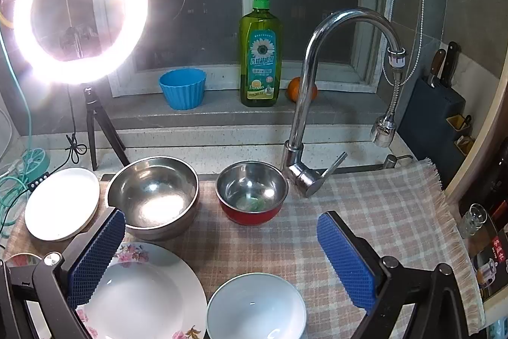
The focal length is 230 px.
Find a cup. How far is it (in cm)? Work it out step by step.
Location: (182, 89)
Opposite edges: (161, 89), (204, 89)
Apparent size = 204 - 161 = 43 px
True size ≈ 9.8 cm
Depth = focal length * true size / apparent size = 230 * 9.8 / 43 = 52.4 cm
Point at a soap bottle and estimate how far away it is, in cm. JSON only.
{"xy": [261, 57], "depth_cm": 44.6}
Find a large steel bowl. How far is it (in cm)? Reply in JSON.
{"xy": [154, 195], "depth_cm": 36.5}
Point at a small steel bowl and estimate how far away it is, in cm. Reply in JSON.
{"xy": [251, 192], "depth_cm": 37.9}
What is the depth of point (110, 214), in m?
0.10
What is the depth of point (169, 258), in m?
0.28
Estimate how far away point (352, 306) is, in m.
0.23
